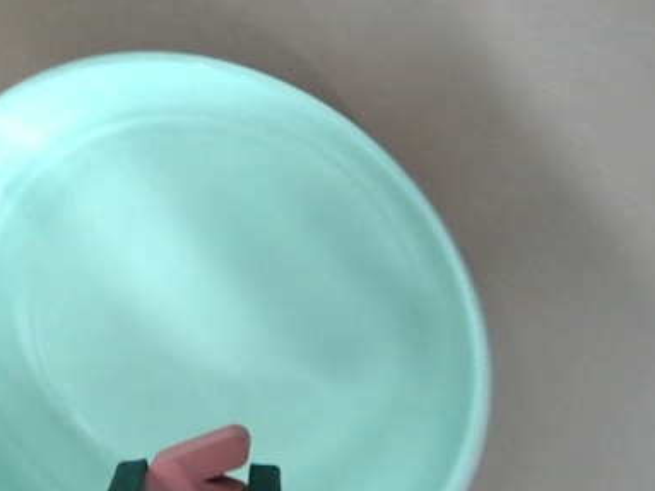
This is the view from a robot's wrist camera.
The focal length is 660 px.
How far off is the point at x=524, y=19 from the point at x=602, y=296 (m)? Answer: 0.086 meters
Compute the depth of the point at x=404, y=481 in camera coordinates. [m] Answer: 0.221 meters
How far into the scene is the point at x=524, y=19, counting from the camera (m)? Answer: 0.195 meters
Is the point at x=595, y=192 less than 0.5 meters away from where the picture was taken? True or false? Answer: true
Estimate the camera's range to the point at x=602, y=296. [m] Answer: 0.213 meters
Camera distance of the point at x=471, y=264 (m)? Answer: 0.215 meters
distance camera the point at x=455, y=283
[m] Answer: 0.195 meters
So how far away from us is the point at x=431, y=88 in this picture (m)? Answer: 0.202 meters
